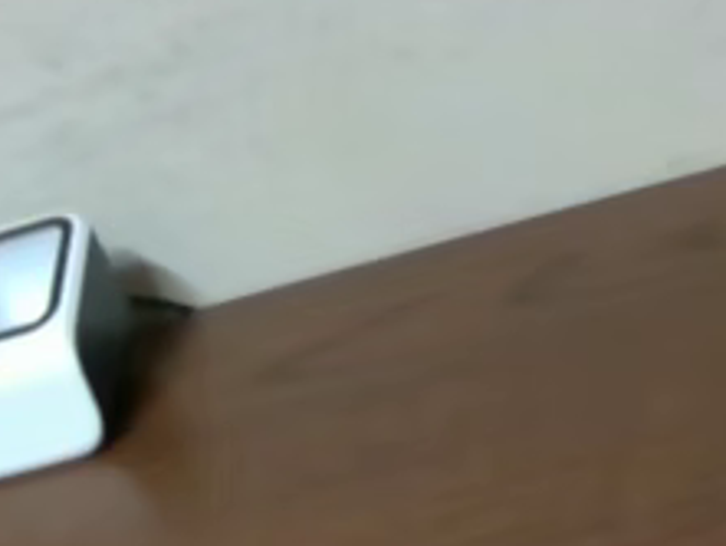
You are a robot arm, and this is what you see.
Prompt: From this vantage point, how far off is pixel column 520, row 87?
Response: 588 mm.

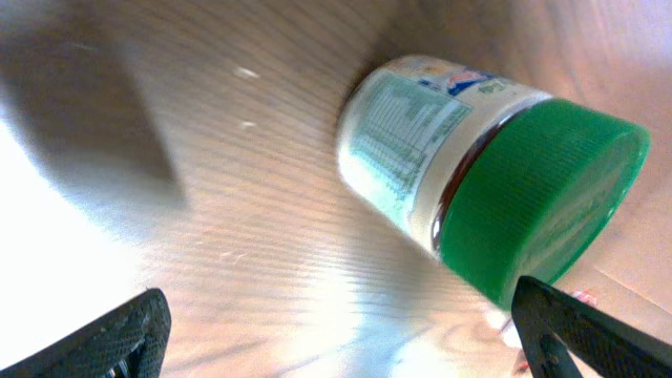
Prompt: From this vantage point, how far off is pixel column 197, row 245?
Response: 135 mm.

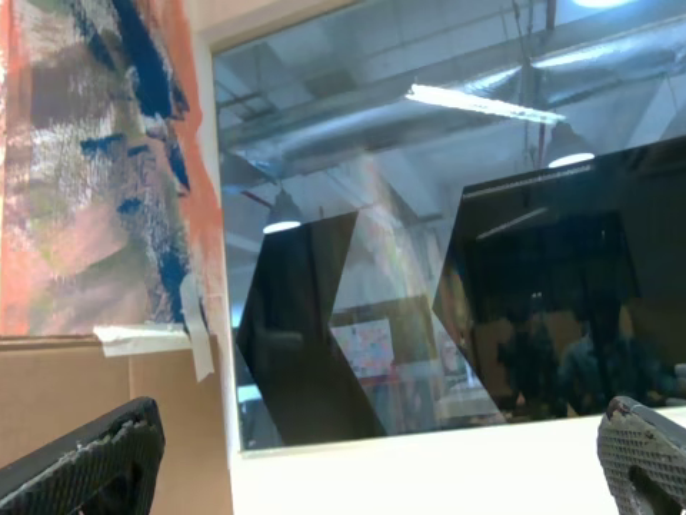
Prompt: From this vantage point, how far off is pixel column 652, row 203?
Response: 683 mm.

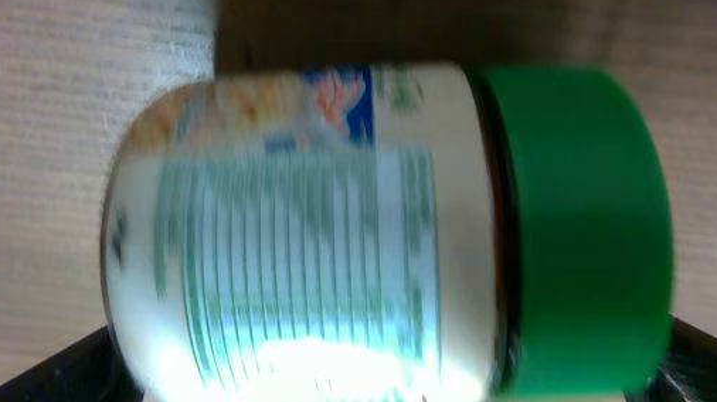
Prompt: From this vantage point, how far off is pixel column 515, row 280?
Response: 65 mm.

